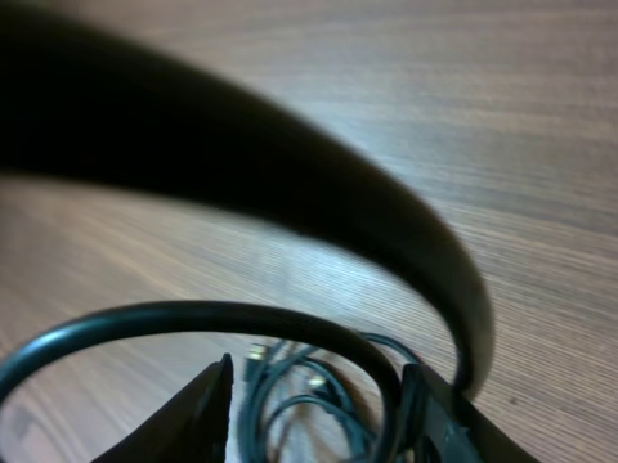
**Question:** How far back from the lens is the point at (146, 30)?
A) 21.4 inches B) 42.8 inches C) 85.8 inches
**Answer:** A)

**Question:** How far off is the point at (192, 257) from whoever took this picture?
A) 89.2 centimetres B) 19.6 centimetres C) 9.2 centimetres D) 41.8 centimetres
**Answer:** D)

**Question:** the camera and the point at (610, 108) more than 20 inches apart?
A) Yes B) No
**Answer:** B)

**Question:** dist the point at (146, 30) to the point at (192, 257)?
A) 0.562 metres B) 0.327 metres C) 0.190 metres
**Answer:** B)

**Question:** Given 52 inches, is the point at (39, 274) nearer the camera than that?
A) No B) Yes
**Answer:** B)

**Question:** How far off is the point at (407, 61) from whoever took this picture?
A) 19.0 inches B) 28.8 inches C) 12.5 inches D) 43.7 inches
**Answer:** C)

